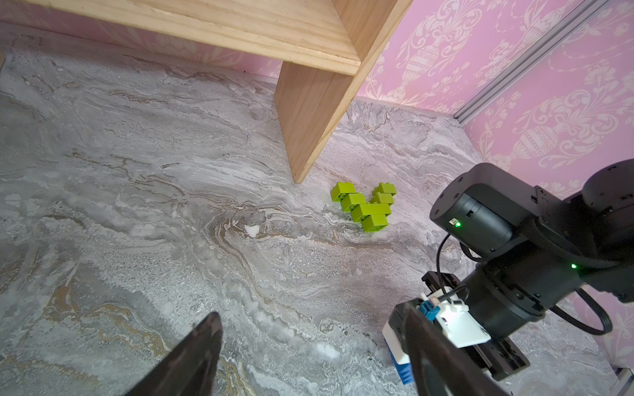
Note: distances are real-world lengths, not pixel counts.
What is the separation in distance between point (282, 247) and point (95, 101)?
334mm

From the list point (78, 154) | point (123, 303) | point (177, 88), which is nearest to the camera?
point (123, 303)

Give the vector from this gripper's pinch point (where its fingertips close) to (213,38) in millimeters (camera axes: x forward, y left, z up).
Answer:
(69, 75, 158)

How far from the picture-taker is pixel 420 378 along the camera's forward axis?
0.084m

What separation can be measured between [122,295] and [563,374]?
2.408 ft

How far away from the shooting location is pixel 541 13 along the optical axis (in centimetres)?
54.5

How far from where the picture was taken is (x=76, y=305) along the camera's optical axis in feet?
0.719

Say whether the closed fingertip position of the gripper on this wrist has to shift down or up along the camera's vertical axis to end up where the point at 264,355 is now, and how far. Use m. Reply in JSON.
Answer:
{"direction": "down", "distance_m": 0.125}

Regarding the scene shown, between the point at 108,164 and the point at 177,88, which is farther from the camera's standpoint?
the point at 177,88

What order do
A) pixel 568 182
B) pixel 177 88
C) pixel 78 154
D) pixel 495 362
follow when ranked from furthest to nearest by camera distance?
pixel 568 182
pixel 177 88
pixel 78 154
pixel 495 362

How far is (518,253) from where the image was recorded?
0.665 feet

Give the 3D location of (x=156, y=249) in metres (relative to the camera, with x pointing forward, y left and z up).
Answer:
(0.266, 0.190, -0.062)

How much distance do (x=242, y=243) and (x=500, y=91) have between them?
88.1cm

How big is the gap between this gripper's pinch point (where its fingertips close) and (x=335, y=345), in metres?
0.242

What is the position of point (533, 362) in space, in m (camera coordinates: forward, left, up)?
(0.407, -0.402, -0.288)

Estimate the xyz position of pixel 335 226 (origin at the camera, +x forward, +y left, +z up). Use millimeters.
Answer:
(379, -36, -52)

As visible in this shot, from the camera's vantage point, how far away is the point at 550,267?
0.187 m

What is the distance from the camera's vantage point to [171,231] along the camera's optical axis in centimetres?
28.1

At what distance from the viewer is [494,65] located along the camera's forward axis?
0.655 metres

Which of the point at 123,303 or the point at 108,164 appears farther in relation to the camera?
the point at 108,164

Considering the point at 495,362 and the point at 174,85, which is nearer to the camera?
the point at 495,362

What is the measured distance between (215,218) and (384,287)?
280 millimetres

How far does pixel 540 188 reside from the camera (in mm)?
204

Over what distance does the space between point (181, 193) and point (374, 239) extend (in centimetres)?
31.5

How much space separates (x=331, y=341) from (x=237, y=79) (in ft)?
1.527

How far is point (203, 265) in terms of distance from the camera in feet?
0.911

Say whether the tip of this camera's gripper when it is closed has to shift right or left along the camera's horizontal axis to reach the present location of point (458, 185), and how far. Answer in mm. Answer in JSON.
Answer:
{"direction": "right", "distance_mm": 142}
